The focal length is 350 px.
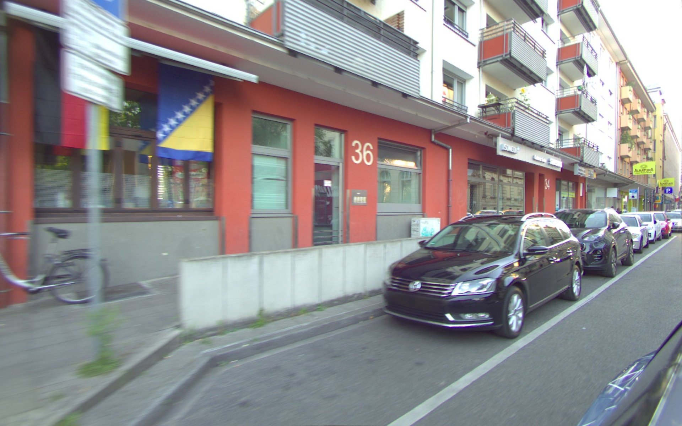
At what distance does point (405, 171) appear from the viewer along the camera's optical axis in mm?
11916

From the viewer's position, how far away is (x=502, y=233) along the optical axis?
6.97 m

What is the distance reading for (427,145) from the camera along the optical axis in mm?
11353

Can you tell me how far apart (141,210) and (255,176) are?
222 cm

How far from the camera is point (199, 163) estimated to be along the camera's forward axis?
714 centimetres

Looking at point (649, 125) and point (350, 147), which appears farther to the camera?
point (649, 125)

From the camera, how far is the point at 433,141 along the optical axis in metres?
11.6

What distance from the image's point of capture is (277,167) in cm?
777

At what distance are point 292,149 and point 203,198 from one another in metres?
2.14

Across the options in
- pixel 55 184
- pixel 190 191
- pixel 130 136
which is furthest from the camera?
pixel 190 191

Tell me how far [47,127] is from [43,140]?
0.29 m

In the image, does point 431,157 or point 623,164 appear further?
point 623,164

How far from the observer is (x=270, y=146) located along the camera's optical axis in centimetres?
751

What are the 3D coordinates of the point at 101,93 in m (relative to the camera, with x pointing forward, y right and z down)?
(2.99, -1.99, -0.94)

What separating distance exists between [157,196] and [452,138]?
32.0 feet

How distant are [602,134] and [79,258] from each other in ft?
118

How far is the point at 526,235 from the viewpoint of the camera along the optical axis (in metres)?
4.95

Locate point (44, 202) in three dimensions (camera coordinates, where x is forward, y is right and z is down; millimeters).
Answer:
(5217, -4326, -95)

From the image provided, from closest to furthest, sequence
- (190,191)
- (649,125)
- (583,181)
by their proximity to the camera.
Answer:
(190,191) < (583,181) < (649,125)

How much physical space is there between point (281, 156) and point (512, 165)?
12736 mm

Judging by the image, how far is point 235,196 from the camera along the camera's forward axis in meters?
6.83

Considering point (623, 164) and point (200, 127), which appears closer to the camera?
point (200, 127)

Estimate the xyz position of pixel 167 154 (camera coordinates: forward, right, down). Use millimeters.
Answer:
(5818, -2783, -859)
